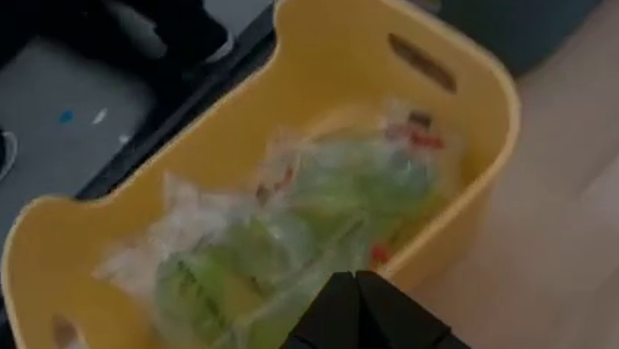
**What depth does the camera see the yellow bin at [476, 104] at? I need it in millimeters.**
It's 153 millimeters away.

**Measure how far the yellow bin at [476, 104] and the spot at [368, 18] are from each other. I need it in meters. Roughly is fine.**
The distance is about 0.05 meters.

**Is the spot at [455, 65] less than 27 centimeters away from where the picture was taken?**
yes

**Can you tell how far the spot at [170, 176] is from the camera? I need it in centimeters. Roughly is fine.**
Roughly 18 centimeters from the viewpoint.

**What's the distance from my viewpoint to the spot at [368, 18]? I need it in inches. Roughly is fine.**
Depth: 7 inches.

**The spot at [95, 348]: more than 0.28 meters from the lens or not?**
no

